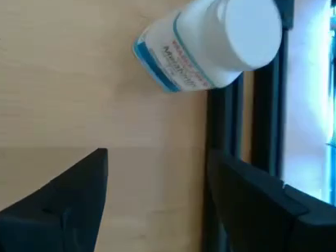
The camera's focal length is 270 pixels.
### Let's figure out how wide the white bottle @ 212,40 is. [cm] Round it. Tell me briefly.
Around 5 centimetres, I'd say.

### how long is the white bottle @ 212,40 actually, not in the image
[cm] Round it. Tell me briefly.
close to 9 centimetres

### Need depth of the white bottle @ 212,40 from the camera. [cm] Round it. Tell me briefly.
About 13 centimetres.

